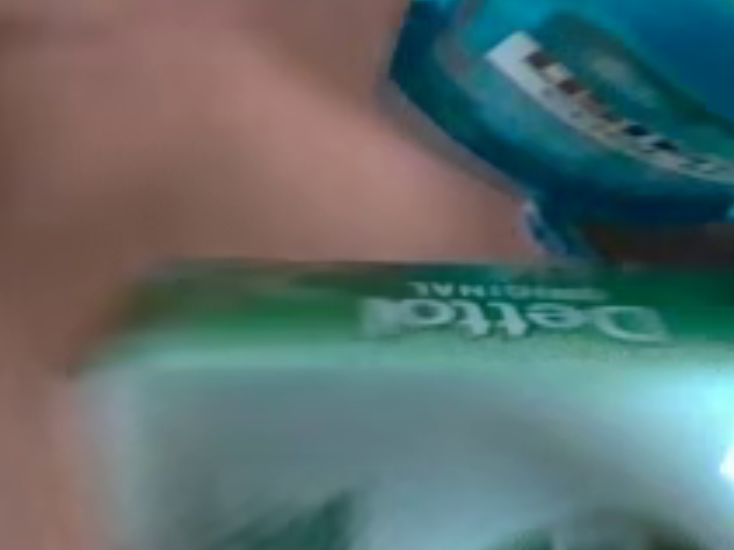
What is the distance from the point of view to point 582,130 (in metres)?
0.172

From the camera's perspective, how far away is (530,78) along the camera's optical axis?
0.166m

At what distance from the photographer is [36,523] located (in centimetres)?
23.6

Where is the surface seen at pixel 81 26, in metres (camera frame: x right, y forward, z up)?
(-0.055, 0.233, 0.049)

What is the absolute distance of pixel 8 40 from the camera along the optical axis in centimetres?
23.1

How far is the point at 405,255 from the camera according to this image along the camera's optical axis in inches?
9.51

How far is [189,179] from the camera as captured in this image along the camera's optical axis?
23.8 cm

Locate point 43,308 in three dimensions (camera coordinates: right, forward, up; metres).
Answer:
(-0.063, 0.235, -0.007)

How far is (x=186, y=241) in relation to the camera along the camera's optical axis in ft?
0.780

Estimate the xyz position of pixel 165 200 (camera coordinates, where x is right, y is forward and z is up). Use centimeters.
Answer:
(-4.0, 23.8, 1.5)

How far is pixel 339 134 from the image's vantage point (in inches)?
9.48

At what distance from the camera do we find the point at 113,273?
9.31 inches
